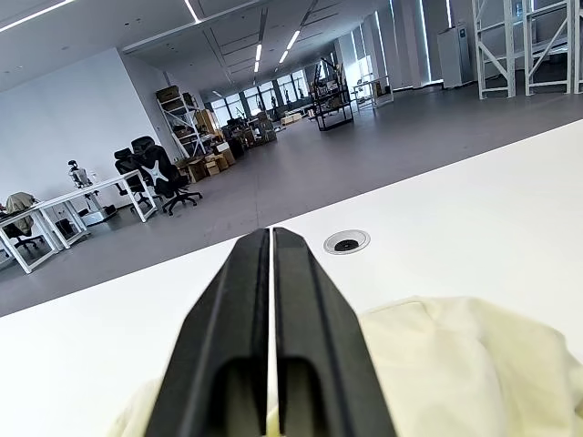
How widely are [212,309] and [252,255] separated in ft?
0.06

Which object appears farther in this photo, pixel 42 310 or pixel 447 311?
pixel 42 310

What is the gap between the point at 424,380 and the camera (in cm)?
19.2

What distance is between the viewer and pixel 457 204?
381 mm

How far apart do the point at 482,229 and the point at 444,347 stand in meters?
0.18

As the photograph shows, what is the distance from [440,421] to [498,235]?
22.0 centimetres

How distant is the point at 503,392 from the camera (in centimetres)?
16.8

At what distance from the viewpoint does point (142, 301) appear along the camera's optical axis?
0.42 metres

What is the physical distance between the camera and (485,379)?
177 millimetres

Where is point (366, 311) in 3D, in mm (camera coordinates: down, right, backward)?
(76, 70, -262)

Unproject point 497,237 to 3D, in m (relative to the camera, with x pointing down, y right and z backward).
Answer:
(0.006, 0.223, -0.299)

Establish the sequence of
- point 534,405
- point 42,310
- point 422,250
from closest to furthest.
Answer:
point 534,405 < point 422,250 < point 42,310

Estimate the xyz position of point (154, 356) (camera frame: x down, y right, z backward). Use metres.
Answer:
(0.141, -0.155, -0.311)

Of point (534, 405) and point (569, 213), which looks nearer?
point (534, 405)

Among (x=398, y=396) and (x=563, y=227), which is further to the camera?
(x=563, y=227)

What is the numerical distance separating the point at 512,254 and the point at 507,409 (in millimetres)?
164

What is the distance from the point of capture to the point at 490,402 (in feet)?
0.54

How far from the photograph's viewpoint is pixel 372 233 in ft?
1.27

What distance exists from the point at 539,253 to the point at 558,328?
9.7cm

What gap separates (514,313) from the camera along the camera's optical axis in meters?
0.21

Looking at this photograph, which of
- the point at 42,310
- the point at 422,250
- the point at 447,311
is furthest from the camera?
the point at 42,310

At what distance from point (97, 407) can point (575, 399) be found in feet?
1.25

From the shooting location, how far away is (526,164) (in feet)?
1.37
